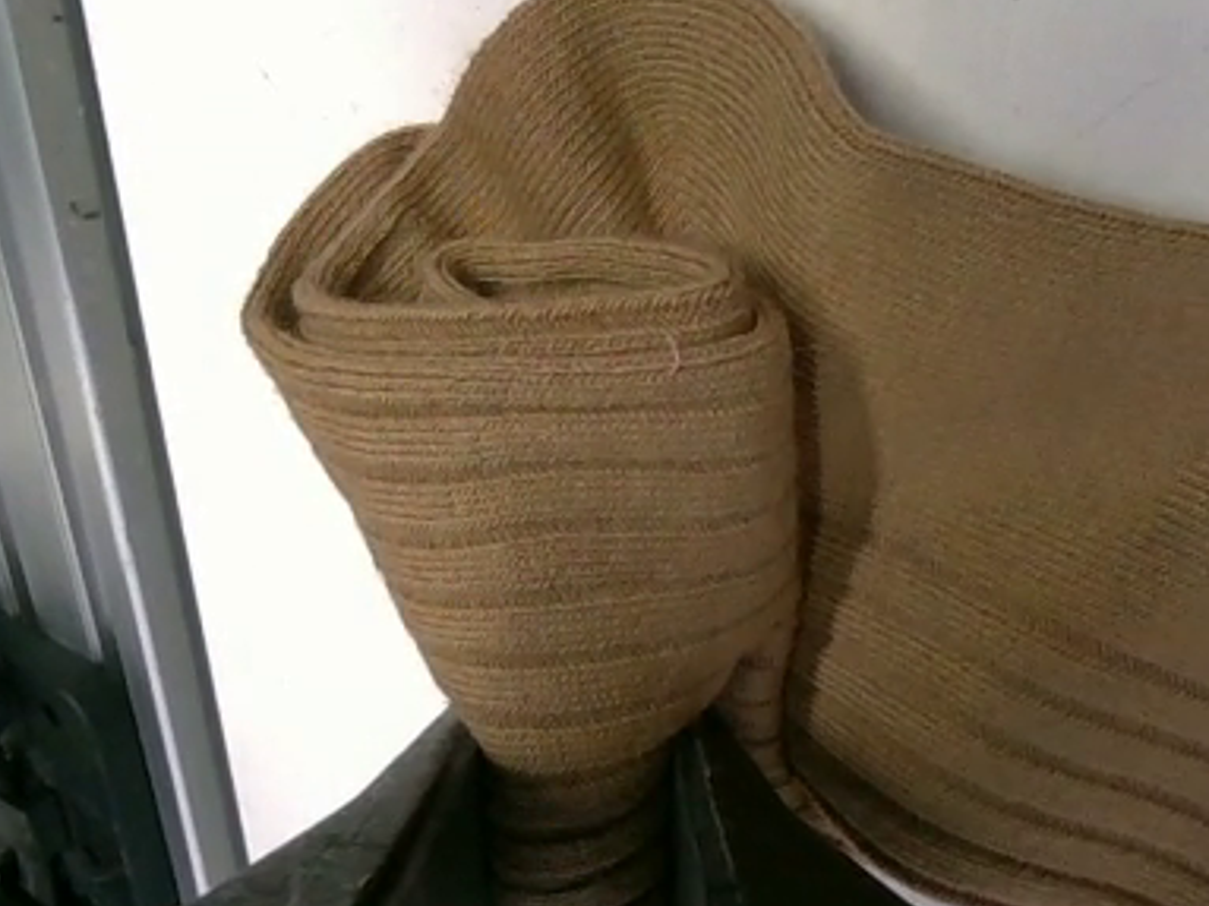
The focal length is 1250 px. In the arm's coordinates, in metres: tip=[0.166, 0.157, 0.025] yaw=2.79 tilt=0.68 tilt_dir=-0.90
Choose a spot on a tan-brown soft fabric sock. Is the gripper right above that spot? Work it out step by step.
Tan-brown soft fabric sock: at (1163, 557)
Where the gripper would land: (672, 650)
Gap right in the picture ≈ 0.057 m
Gap up in the picture ≈ 0.037 m
Picture right, in the arm's axes = (cos(yaw), sin(yaw)) = (cos(2.79), sin(2.79)) = (-0.939, 0.344)
Picture up, in the arm's axes = (-sin(yaw), cos(yaw)) = (-0.344, -0.939)
Move = gap right × picture right + gap up × picture up = 0.057 × (-0.939, 0.344) + 0.037 × (-0.344, -0.939) = (-0.066, -0.015) m
Goal = tip + move = (0.166, 0.157) + (-0.066, -0.015) = (0.100, 0.142) m
Length of the move = √((-0.066)² + (-0.015)²) = 0.068 m
Lined up (within 0.02 m)? 0.068 ≥ 0.02, so no
